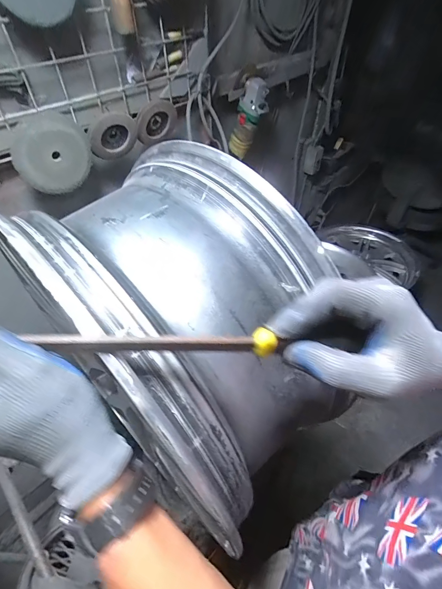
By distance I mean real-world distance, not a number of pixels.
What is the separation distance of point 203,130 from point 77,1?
0.31 meters

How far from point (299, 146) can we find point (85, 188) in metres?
0.81

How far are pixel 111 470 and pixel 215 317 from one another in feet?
0.48

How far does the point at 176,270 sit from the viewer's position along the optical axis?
0.986 feet

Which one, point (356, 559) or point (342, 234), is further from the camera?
point (342, 234)

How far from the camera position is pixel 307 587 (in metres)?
0.41

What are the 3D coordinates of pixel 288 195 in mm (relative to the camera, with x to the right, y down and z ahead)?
(290, -422, 1320)

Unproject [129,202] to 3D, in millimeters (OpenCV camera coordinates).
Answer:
(-106, -107, 358)

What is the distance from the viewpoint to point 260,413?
0.32 meters

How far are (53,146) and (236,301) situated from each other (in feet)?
1.45

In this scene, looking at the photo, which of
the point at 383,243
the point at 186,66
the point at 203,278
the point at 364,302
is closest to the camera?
the point at 364,302

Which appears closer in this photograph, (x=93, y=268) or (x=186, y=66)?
(x=93, y=268)

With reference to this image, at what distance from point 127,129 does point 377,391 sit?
1.901 feet

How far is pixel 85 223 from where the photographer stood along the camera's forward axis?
0.34 meters

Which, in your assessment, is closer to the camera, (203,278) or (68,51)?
(203,278)

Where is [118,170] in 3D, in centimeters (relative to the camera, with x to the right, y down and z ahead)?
(-21.8, -26.2, 65.5)

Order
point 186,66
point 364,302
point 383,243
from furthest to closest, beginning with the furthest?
point 383,243
point 186,66
point 364,302

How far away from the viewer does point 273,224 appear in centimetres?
32.8

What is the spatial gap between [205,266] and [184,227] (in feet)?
0.17

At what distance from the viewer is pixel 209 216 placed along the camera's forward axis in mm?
331

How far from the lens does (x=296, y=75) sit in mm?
851

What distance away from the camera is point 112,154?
0.59 meters

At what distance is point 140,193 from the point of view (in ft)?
1.21
